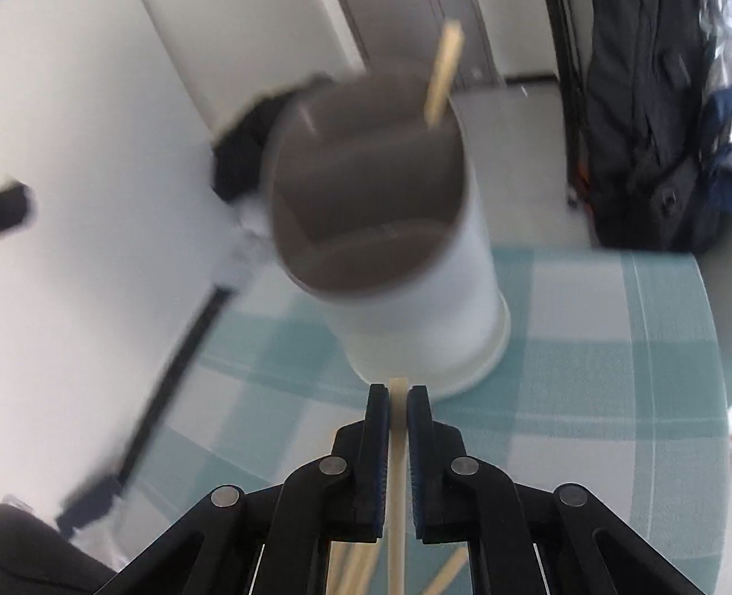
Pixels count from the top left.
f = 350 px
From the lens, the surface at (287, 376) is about 27.6 centimeters away.
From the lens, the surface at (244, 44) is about 119.8 centimeters away.
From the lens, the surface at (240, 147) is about 98.2 centimeters away.
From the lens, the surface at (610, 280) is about 21.6 centimeters away.
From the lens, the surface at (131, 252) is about 87.9 centimeters away.
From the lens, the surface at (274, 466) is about 22.1 centimeters away.
